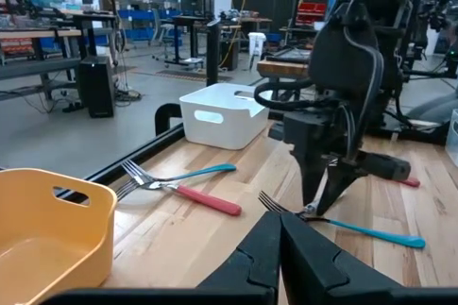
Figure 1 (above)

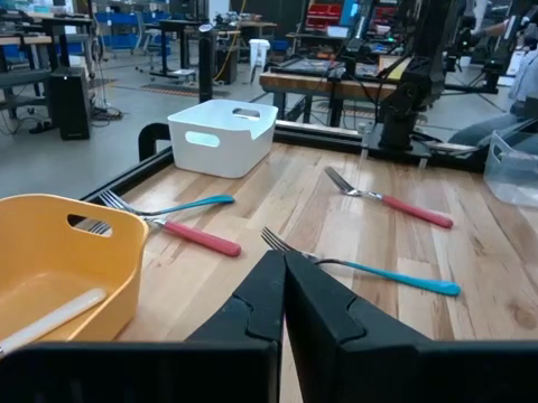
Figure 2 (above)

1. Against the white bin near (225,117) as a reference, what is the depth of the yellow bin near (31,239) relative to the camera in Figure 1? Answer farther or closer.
closer
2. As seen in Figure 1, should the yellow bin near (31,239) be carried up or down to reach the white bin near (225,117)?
up
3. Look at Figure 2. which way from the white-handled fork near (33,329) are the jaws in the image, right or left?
right
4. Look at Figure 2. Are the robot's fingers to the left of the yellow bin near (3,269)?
no
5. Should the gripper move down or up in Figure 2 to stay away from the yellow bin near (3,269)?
up
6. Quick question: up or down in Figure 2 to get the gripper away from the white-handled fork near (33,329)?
up
